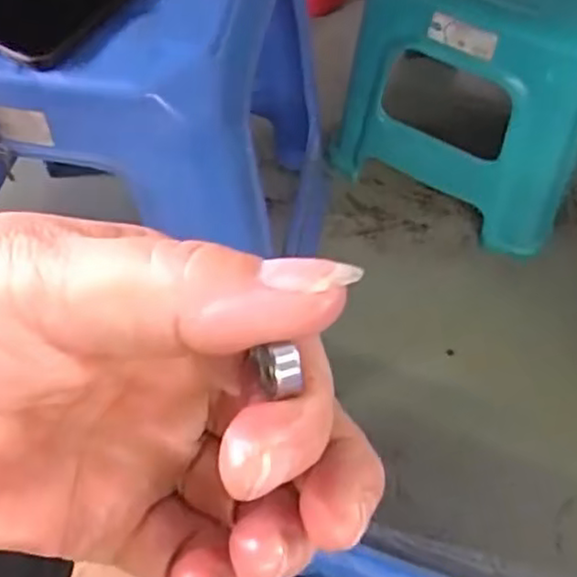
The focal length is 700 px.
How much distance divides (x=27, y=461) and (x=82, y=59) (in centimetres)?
27.4

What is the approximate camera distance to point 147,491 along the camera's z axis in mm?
177

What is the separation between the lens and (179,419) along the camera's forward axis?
0.573 ft

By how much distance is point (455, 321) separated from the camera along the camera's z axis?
30.43 inches

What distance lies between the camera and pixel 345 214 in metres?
0.858

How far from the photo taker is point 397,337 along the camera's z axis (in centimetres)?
76.7

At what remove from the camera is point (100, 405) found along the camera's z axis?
172mm

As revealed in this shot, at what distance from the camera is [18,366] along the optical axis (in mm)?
133

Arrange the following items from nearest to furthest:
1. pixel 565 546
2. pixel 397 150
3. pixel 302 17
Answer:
1. pixel 302 17
2. pixel 565 546
3. pixel 397 150

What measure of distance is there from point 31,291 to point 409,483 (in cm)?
64.7

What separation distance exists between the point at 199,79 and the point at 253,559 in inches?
11.21

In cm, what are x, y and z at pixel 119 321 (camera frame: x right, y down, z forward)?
(-3.1, 0.6, 12.8)

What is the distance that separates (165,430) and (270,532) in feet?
0.131

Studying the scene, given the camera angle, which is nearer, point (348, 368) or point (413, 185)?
point (348, 368)

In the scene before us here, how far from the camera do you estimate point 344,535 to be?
0.476ft

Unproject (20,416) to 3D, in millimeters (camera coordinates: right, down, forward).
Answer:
(-61, 29, 160)

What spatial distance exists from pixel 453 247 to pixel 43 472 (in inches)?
27.45

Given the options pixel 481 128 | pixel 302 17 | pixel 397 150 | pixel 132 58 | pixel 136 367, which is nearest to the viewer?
pixel 136 367

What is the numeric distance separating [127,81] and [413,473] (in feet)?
1.664

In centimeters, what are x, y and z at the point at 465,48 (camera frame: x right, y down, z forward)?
(16.3, -22.1, 63.8)

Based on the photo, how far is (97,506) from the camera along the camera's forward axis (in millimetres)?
173

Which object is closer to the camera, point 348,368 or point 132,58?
point 132,58

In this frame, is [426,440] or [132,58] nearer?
[132,58]
